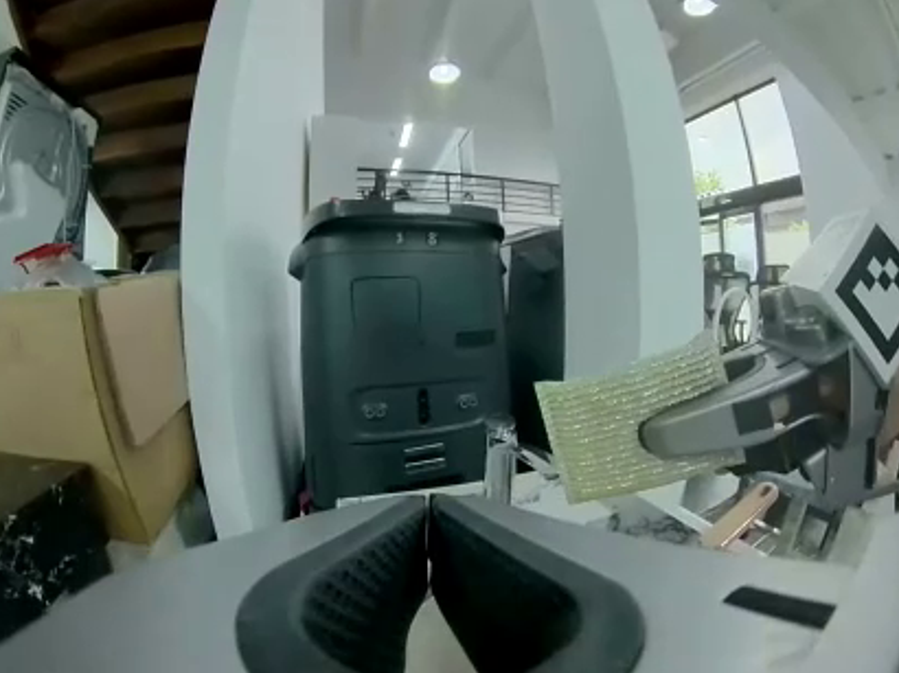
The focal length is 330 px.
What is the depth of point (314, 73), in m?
2.075
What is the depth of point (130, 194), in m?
1.677
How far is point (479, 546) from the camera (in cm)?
8.1
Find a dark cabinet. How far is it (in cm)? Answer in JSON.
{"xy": [402, 349], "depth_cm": 79.7}
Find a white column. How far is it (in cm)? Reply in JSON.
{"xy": [257, 218], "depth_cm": 86.1}
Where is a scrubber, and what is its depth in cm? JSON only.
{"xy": [630, 424], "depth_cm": 19.1}
